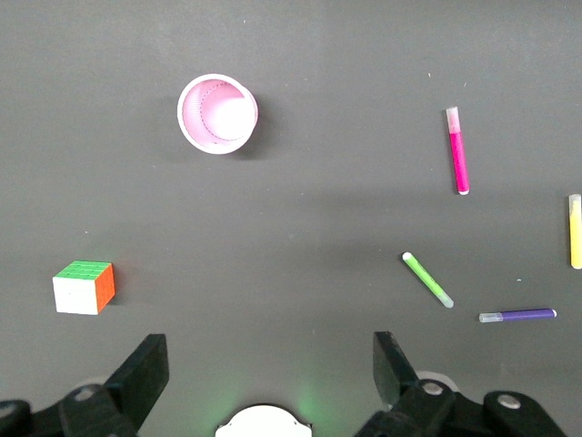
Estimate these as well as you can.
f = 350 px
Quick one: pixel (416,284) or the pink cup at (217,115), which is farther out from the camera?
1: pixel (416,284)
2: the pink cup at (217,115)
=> 1
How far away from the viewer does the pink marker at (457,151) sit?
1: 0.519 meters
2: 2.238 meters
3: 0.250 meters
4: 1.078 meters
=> 1
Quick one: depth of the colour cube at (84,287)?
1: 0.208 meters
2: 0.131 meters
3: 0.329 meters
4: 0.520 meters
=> 4
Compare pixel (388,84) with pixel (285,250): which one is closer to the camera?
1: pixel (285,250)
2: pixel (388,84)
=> 2
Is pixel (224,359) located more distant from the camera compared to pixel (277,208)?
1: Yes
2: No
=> 1
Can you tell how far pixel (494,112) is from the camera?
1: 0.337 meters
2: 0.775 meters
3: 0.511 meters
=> 3
